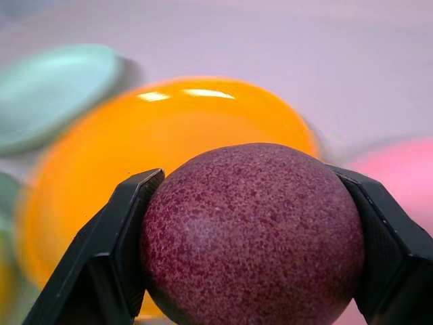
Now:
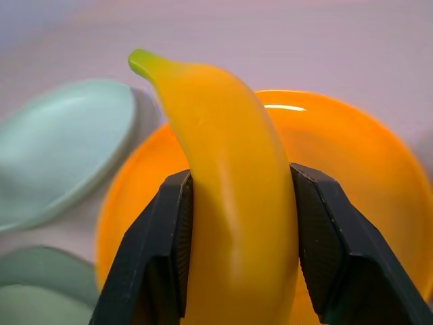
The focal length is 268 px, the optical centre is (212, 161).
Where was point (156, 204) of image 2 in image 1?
on the gripper
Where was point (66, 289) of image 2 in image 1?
out of view
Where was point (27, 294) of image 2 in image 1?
out of view
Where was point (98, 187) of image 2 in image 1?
[58, 132]
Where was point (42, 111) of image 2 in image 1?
[44, 62]
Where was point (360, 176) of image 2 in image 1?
hidden
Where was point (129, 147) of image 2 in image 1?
[97, 104]
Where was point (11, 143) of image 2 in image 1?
[9, 85]
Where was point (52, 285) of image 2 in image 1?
out of view
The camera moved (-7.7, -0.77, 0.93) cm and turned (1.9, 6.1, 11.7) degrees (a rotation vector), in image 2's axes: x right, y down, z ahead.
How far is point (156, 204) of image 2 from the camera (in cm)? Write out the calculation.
In image 1: it moves with the camera, so can't triangulate
Estimated depth ≈ 7.2 cm
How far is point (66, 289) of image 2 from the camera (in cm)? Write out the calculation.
In image 1: out of view, so can't triangulate
Estimated depth ≈ 16.8 cm
